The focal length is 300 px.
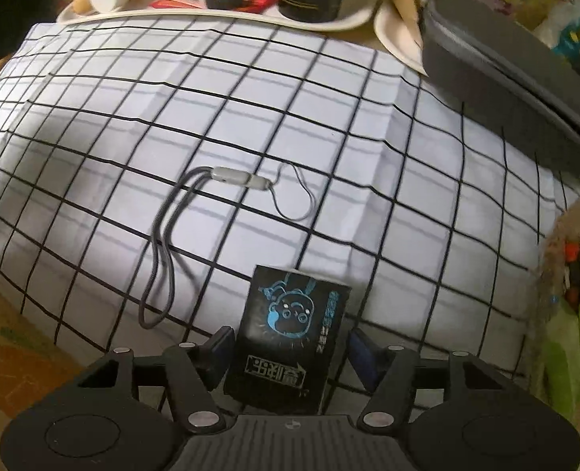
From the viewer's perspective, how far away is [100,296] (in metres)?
0.17

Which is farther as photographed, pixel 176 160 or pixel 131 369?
pixel 176 160

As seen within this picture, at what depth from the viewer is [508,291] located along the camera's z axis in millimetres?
174

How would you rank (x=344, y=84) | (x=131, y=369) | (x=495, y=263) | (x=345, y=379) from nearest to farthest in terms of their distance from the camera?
(x=131, y=369)
(x=345, y=379)
(x=495, y=263)
(x=344, y=84)

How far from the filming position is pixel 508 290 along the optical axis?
0.571 feet

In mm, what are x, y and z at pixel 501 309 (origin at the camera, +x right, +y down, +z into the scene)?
(153, 50, 170)

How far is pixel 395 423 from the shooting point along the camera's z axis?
0.05 meters

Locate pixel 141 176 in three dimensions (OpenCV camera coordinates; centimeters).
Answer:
(-10.4, -4.3, 18.9)

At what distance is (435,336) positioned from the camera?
165 millimetres

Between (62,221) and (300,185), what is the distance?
180mm

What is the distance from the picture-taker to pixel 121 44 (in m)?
0.23

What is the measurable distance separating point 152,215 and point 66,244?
76 millimetres

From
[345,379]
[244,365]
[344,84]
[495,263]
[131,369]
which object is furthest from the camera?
[344,84]

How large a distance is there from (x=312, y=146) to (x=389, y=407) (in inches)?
6.77

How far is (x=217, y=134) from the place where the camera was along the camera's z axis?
0.654 ft

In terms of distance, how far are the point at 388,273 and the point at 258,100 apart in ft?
0.51

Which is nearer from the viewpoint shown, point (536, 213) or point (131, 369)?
point (131, 369)

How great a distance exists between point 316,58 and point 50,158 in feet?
0.81

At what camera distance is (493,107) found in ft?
0.59

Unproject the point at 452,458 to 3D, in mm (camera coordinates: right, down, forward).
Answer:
(31, 41, 38)

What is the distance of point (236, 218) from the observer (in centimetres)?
18.1

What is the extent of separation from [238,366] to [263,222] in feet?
0.29
